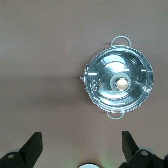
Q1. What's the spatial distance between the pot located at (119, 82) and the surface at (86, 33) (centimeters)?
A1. approximately 27.6 centimeters

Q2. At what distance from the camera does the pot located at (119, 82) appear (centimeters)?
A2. approximately 43.0 centimeters

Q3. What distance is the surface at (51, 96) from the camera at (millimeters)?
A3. approximately 646 millimeters

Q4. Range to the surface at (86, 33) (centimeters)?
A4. approximately 57.8 centimeters

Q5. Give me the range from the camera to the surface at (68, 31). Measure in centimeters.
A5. approximately 58.2 centimeters

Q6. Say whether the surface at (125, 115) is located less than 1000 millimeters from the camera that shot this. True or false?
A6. true

